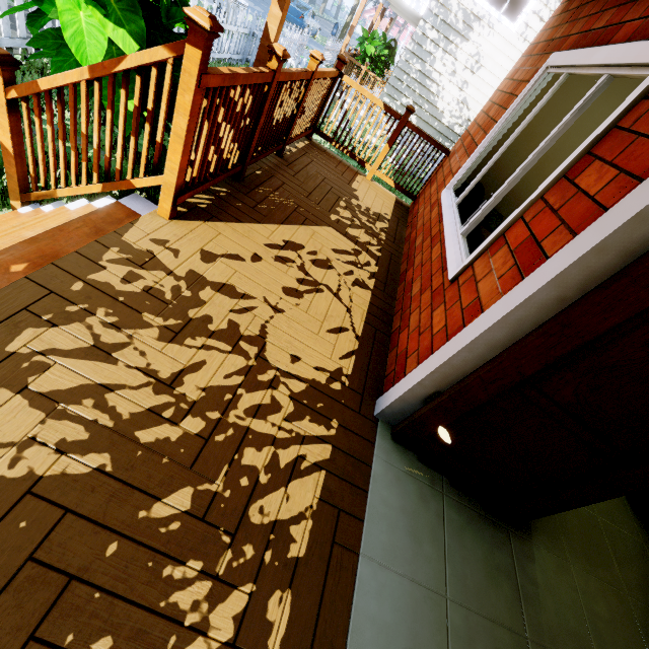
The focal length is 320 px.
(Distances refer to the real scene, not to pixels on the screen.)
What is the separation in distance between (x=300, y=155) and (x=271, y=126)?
1.21m

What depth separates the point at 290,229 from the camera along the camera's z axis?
9.84 feet

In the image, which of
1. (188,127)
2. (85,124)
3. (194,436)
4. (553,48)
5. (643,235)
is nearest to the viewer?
(643,235)

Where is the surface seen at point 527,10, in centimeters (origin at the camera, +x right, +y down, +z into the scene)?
(569, -878, 908)

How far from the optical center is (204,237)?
2.35 m

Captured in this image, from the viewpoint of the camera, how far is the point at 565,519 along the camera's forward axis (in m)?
2.30

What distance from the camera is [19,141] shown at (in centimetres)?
226

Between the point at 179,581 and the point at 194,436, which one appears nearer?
the point at 179,581

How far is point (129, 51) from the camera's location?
1.91 metres

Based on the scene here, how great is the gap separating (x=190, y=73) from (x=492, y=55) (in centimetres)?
1205

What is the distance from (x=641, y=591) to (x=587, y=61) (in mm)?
3556

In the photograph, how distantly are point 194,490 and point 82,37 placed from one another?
246 cm

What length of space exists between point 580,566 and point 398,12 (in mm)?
19699

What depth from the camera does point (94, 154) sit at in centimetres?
215

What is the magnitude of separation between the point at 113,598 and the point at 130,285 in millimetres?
1392

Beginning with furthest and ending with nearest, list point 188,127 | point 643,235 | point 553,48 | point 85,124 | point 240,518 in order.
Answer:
point 553,48 → point 85,124 → point 188,127 → point 240,518 → point 643,235

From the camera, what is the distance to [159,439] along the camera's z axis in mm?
1389

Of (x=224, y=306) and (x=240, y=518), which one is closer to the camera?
(x=240, y=518)

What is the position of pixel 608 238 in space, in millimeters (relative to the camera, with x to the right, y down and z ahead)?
(1001, -301, 1142)

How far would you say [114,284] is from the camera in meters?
1.75

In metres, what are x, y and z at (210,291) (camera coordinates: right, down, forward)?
(-0.72, -0.21, 2.05)

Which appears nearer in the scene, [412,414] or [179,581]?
[179,581]

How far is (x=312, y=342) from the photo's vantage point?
2207 millimetres
